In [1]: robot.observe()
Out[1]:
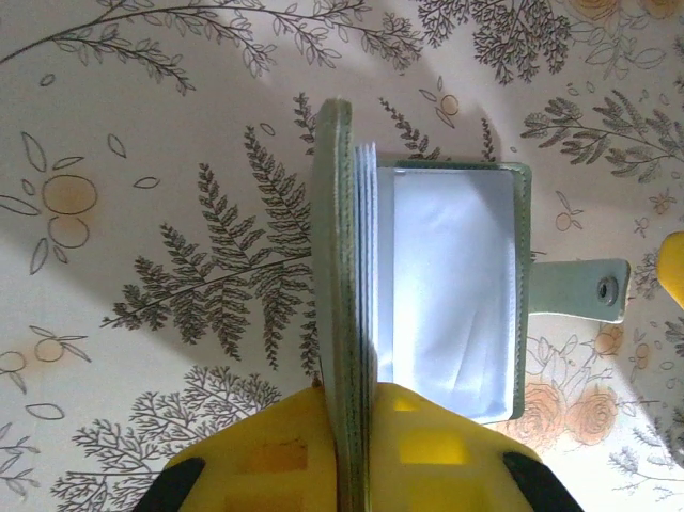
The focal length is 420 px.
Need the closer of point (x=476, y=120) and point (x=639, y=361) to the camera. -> point (x=476, y=120)
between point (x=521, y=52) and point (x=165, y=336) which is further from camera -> point (x=521, y=52)
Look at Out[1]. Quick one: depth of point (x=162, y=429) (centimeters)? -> 12.8
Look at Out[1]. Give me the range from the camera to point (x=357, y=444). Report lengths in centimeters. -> 7.5
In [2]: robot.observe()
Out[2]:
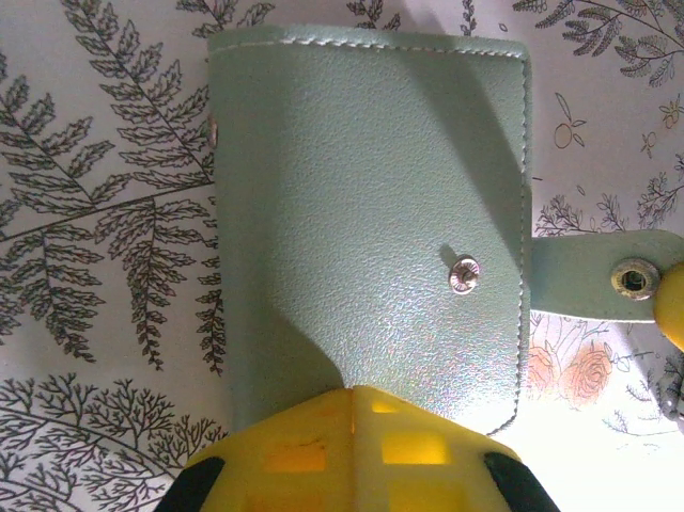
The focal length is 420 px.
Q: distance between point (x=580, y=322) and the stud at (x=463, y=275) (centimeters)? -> 8.8
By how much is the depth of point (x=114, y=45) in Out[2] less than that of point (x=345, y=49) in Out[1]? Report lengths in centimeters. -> 6.2
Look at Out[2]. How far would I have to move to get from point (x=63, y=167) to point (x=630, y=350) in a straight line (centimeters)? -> 21.0
